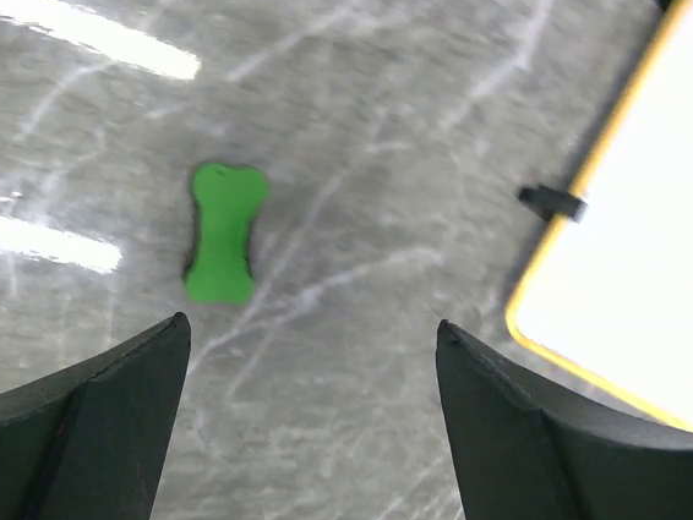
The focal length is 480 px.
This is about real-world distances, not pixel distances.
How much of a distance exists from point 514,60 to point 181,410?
295 mm

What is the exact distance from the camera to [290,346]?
301 mm

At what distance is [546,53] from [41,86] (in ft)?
0.92

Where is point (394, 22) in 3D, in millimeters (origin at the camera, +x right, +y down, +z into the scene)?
(26, -129, 263)

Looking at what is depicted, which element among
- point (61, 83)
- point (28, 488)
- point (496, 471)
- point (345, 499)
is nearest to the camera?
point (28, 488)

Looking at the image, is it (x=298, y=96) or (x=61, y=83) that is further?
(x=298, y=96)

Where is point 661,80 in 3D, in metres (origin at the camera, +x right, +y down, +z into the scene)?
(0.201, -0.115, 0.312)

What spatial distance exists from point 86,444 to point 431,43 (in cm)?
26.3

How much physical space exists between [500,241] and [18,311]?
0.959ft

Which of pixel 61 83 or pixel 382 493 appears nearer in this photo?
pixel 61 83

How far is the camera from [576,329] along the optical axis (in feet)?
1.07

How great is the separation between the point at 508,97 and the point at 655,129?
4.06 inches

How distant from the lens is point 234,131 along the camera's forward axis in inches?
9.95

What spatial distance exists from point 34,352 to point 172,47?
6.98 inches

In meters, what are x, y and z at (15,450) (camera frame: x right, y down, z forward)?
(-0.047, 0.027, 0.065)

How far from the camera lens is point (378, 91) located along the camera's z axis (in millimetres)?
272

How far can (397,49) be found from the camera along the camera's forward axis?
0.880 feet

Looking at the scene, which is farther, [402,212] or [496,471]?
[402,212]

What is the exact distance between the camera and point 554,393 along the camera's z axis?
0.301 ft

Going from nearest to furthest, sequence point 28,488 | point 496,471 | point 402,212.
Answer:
point 28,488, point 496,471, point 402,212

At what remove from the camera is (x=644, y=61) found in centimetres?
30.3

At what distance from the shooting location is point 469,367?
0.11 meters

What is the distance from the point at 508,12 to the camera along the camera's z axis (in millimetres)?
283
